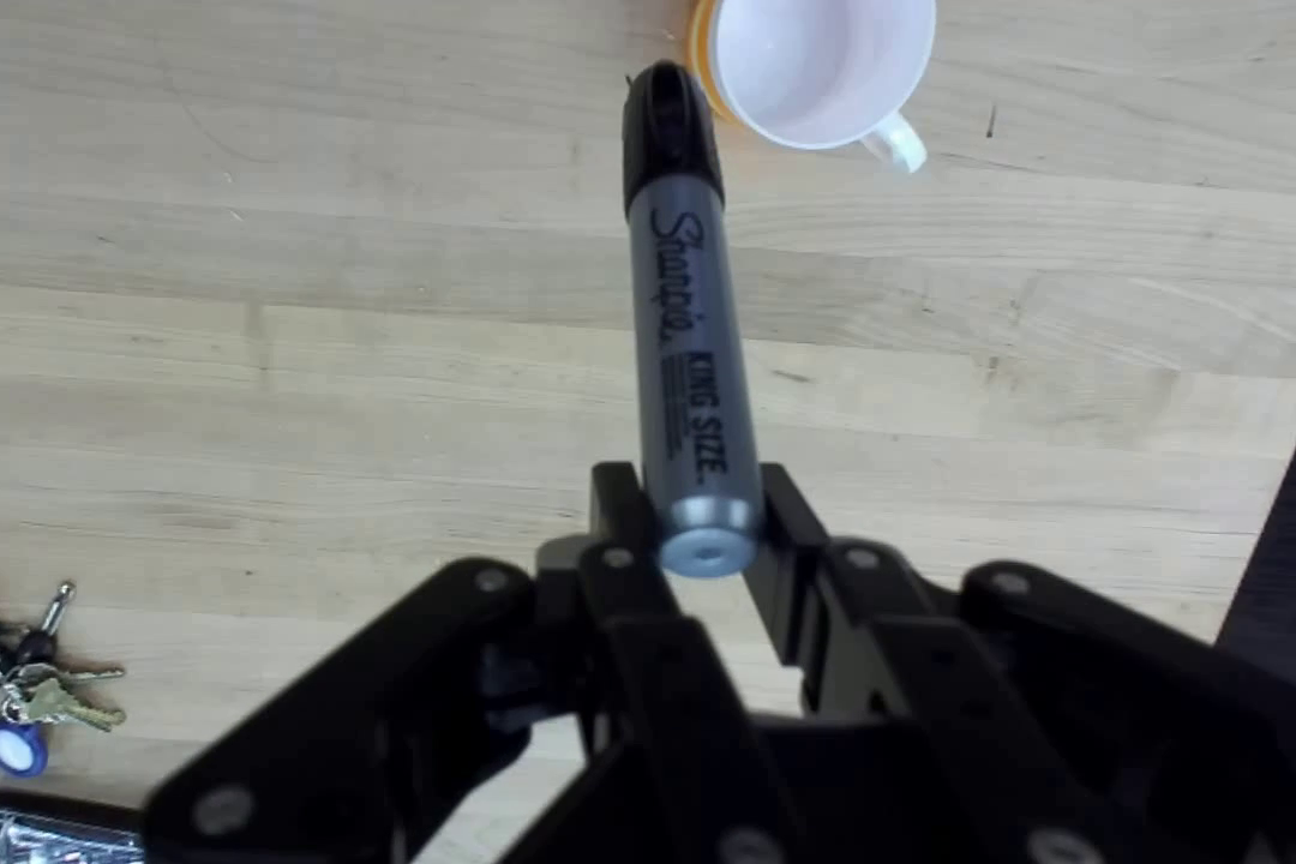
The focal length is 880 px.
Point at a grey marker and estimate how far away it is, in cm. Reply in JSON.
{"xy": [696, 412], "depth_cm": 15.6}
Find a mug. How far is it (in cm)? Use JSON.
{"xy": [808, 67], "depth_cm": 32.3}
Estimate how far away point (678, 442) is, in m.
0.15
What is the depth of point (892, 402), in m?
0.43
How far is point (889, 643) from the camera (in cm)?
10.3
